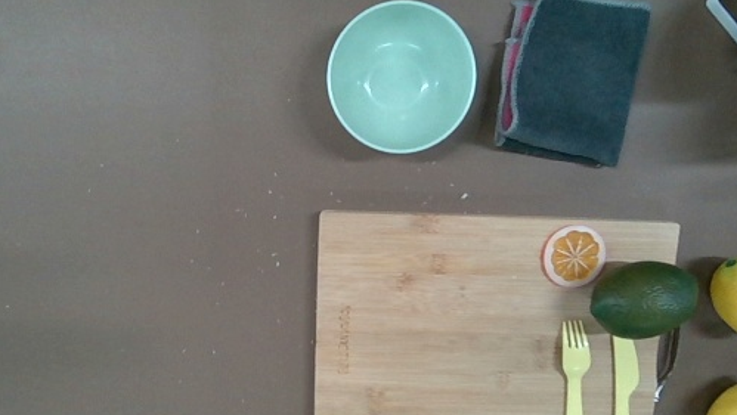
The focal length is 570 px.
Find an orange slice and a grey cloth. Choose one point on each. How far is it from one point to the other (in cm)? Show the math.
Orange slice: at (573, 254), depth ≈ 51.6 cm
Grey cloth: at (569, 84), depth ≈ 48.7 cm
Offset in the image plane ≈ 14.7 cm
Depth offset = 51.6 − 48.7 = 2.9 cm
Total distance = √(offset in the image plane² + depth offset²) = √(14.7² + 2.9²) = 15.0 cm
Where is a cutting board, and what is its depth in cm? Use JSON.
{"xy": [442, 313], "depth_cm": 53.4}
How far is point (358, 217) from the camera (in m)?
0.522
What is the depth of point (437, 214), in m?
0.521
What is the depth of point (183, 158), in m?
0.527
